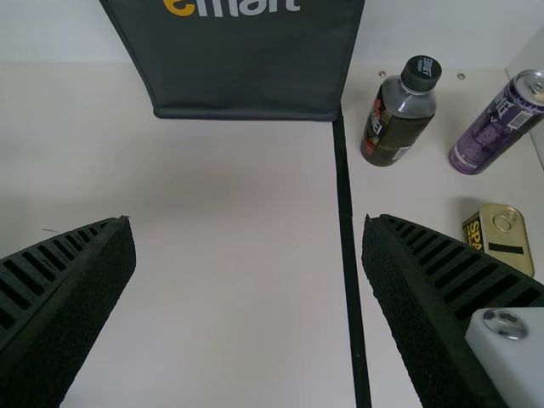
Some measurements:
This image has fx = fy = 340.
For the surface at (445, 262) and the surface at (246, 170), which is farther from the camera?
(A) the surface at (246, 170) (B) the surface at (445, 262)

A

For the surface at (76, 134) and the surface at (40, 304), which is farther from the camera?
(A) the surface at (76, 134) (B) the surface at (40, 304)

A

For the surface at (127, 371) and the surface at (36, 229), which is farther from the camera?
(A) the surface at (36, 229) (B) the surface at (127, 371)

A

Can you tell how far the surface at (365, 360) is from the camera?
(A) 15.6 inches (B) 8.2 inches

A

